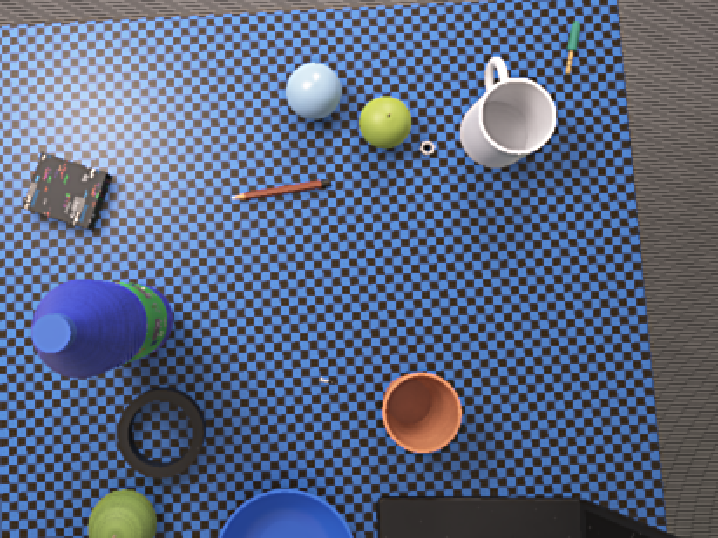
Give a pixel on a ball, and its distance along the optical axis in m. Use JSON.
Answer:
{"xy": [314, 91], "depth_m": 0.804}

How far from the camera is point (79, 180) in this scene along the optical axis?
0.81 m

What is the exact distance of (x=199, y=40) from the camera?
0.86 metres

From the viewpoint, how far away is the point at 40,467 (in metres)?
0.82

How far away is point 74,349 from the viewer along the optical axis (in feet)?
1.83

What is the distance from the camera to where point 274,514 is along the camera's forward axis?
33.10 inches

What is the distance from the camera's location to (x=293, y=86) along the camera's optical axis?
0.81 metres

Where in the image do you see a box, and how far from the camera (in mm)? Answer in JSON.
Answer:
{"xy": [67, 192], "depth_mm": 809}

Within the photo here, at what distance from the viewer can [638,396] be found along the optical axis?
0.90m

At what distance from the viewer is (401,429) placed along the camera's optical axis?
83.4 centimetres

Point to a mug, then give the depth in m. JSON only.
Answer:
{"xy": [508, 119], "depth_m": 0.889}

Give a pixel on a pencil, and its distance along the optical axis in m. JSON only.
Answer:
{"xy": [284, 190], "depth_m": 0.852}

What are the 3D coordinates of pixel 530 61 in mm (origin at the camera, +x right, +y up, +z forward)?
(212, 260, 899)

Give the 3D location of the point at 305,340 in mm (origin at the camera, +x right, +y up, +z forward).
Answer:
(-66, -86, 857)
